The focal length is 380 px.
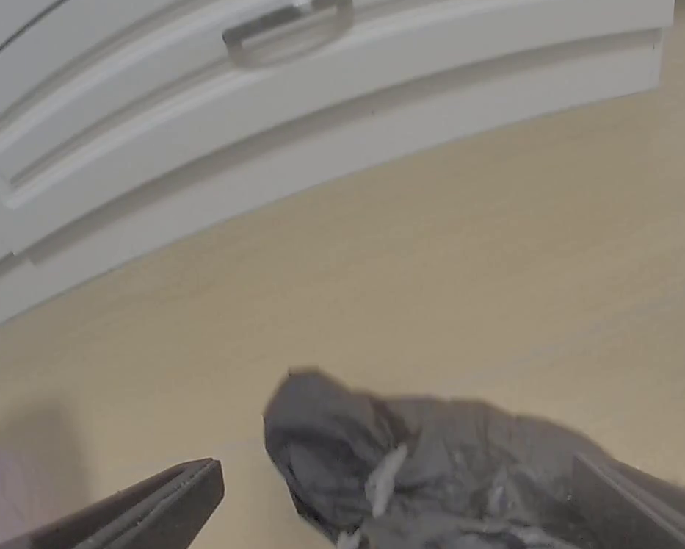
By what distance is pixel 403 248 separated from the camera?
295 millimetres

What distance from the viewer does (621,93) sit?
1.132 feet

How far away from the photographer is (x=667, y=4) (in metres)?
0.261

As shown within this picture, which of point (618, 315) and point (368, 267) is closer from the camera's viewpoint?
point (618, 315)

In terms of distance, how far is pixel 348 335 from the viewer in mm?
256

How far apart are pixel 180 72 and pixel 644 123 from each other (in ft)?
1.483

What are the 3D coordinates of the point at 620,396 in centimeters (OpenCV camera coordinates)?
(14.5, 6.5, 16.3)

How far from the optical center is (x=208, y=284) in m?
0.349

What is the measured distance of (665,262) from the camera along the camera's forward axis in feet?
0.663

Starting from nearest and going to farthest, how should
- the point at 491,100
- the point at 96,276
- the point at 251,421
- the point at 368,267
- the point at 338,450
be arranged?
1. the point at 338,450
2. the point at 251,421
3. the point at 368,267
4. the point at 491,100
5. the point at 96,276

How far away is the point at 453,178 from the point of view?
33.6cm

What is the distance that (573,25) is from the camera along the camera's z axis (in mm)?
286

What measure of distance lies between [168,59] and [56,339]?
0.323m

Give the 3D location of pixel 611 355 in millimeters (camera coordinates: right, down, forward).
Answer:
(150, 46, 179)

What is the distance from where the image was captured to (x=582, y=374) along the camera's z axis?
0.180 m

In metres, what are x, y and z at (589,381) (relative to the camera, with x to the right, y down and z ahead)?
(0.132, 0.059, 0.176)

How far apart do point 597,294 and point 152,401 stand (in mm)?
326

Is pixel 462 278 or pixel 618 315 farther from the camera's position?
pixel 462 278

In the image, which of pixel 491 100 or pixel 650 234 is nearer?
pixel 650 234

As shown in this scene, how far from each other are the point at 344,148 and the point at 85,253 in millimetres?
329

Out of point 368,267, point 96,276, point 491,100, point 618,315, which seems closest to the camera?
point 618,315

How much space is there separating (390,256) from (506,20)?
0.791ft

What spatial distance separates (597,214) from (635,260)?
0.053 m
